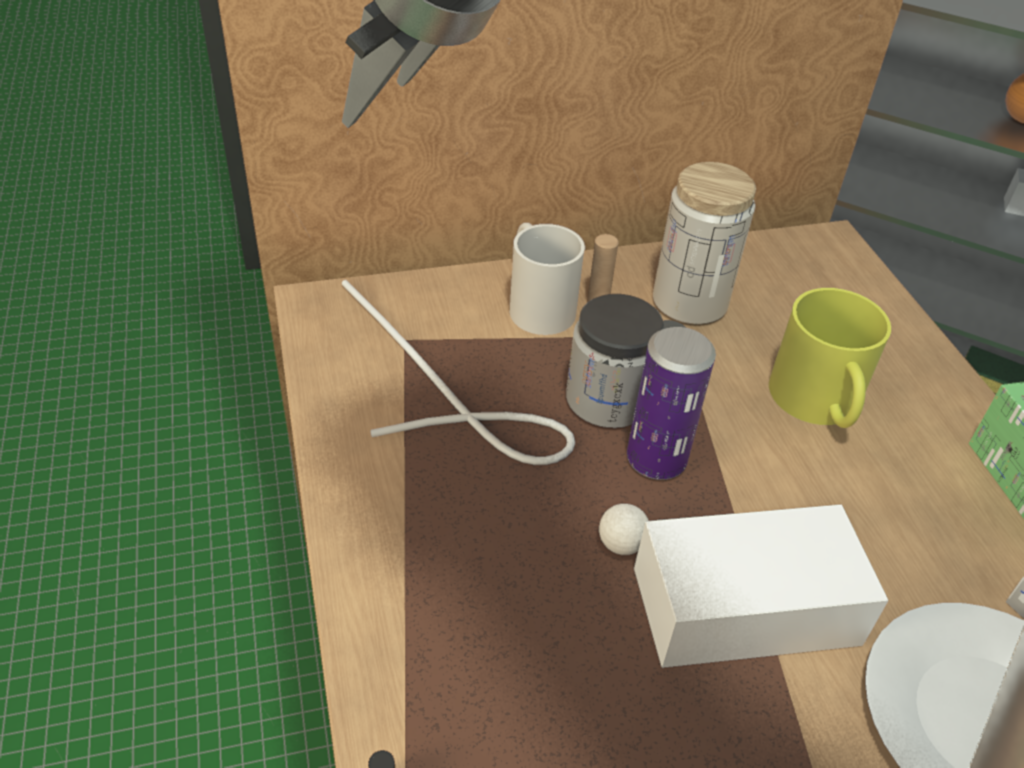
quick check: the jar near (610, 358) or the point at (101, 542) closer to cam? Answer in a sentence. I'd say the jar near (610, 358).
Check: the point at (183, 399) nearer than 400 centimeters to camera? yes
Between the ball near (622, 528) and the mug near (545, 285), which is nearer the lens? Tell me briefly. Closer: the ball
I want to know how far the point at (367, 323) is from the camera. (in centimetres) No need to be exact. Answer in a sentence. It's 97 centimeters away.
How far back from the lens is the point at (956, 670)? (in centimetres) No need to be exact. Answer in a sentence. It's roughly 72 centimeters from the lens.
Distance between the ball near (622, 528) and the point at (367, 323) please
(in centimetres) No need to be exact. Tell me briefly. Approximately 36 centimeters.
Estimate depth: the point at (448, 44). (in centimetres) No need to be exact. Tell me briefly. Roughly 45 centimeters.
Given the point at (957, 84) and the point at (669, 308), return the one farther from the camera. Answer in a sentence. I'd go with the point at (957, 84).
